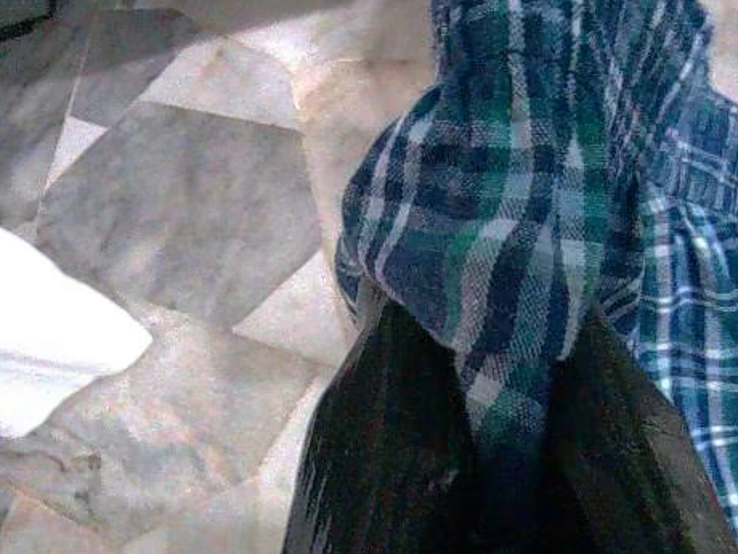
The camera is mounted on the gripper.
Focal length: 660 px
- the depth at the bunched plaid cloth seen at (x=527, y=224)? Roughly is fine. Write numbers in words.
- sixty-four millimetres
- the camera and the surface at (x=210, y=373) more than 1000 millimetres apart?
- no
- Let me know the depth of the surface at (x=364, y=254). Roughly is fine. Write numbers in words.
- eighty-three millimetres
